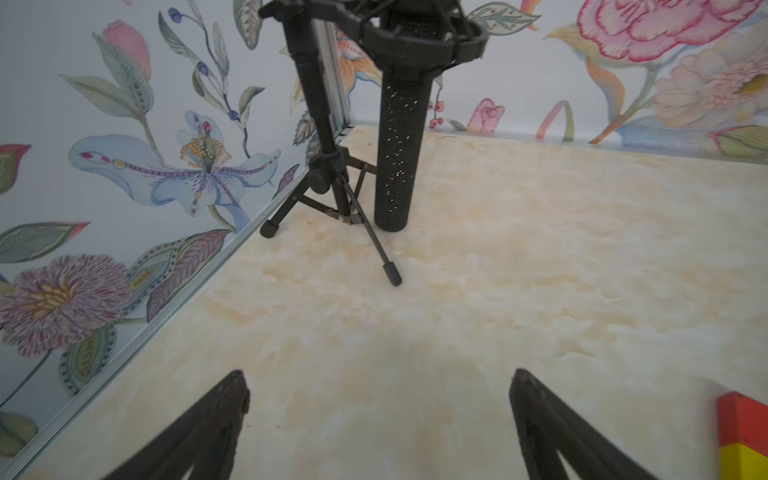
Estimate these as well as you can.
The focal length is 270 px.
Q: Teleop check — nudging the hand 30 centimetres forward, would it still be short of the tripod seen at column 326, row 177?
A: No.
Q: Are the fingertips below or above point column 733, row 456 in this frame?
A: In the frame, the fingertips are above point column 733, row 456.
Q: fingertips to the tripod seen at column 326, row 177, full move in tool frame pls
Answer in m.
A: Move the gripper 0.048 metres to the left, 0.021 metres up and 0.177 metres forward.
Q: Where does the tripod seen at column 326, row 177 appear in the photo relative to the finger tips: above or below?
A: The tripod seen at column 326, row 177 appears above the finger tips in the photo.
